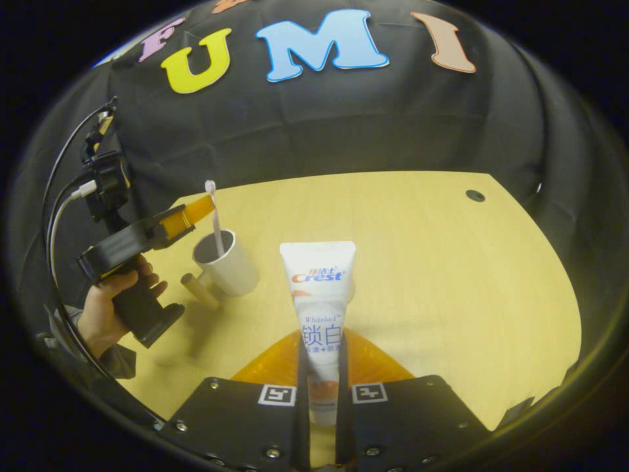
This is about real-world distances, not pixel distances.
dist the spot at pixel (267,98) to the spot at pixel (229,136)? Round it.
Answer:
approximately 0.21 metres
Give me the depth of the spot at pixel (295,370). Round it.
Answer:
approximately 0.09 metres
Estimate depth: the spot at pixel (267,98). Round it.
Answer:
approximately 0.53 metres
When you look at this photo, can you tell me which of the two, the spot at pixel (229,136) or the spot at pixel (271,88), is positioned farther away from the camera that took it?
Answer:
the spot at pixel (229,136)
How far from the camera would you say the spot at pixel (362,253) is? Round it.
Answer:
approximately 0.37 metres
camera to the spot at pixel (380,355) distance pls
Round it.
Answer:
approximately 0.10 metres
Tell me the distance from the viewpoint to the spot at pixel (263,209). Round it.
Answer:
approximately 0.56 metres
From the spot at pixel (295,370), how far is the spot at pixel (380,355)? Round it.
Answer:
approximately 0.05 metres
